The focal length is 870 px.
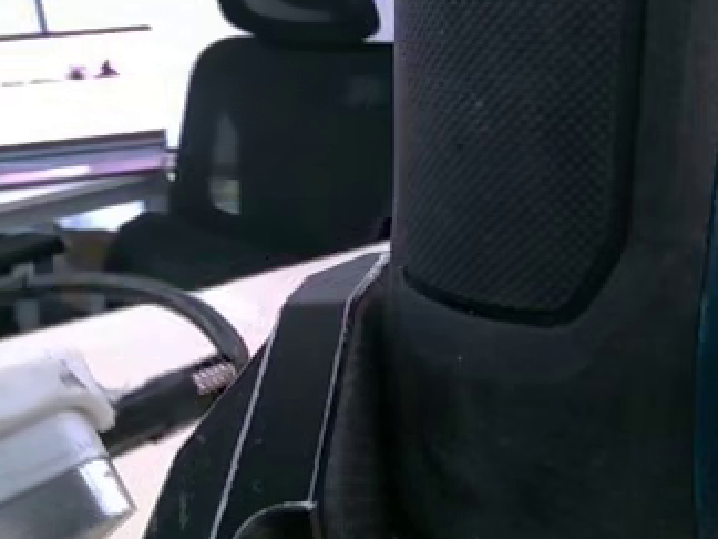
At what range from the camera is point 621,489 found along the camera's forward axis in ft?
0.24

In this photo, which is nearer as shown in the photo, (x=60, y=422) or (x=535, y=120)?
(x=535, y=120)

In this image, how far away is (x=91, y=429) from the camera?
136 mm

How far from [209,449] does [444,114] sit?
3.1 centimetres

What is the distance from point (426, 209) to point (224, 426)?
0.02 metres

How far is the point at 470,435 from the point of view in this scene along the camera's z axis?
75mm

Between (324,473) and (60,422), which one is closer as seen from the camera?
(324,473)

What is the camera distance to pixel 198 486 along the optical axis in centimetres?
6.4

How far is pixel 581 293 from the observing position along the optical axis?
0.218ft

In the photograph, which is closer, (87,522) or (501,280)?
(501,280)

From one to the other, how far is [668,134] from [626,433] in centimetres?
2.5

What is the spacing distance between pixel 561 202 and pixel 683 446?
0.96 inches

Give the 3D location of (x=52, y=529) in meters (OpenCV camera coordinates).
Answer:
(-0.043, 0.037, 0.130)

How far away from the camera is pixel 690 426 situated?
7.0 centimetres

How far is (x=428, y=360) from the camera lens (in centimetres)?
7.7

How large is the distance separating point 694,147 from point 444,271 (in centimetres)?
2.3

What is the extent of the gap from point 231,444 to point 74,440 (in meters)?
0.07

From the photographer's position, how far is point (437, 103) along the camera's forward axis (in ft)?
0.23

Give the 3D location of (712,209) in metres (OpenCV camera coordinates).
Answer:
(0.027, -0.005, 0.064)

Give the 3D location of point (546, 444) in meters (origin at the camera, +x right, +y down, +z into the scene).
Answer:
(0.016, 0.015, 0.072)

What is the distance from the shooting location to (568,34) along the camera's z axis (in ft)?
0.20
